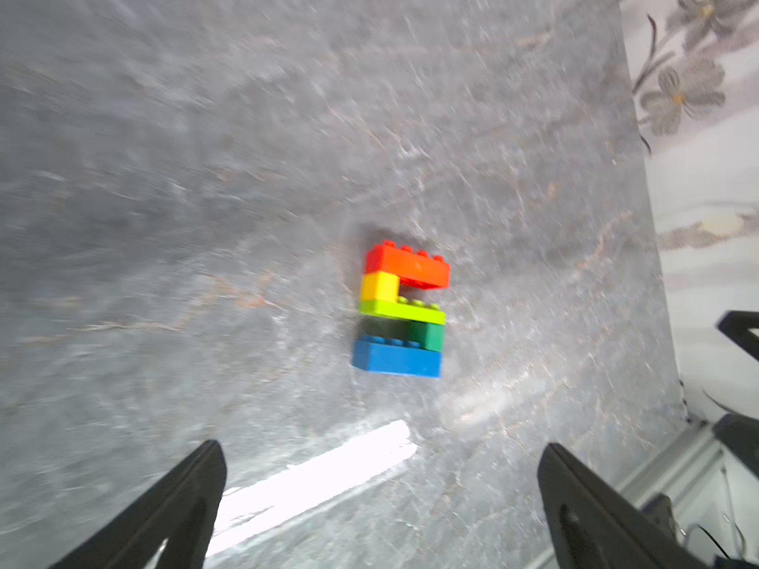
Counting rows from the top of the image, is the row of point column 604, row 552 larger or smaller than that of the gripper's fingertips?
Larger
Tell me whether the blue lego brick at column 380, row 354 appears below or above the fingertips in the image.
Above
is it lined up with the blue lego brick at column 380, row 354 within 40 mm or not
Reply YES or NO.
NO
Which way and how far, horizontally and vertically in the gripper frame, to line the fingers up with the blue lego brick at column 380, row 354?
0.003 m to the right and 0.061 m down
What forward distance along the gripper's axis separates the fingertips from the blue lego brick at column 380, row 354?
About 0.123 m
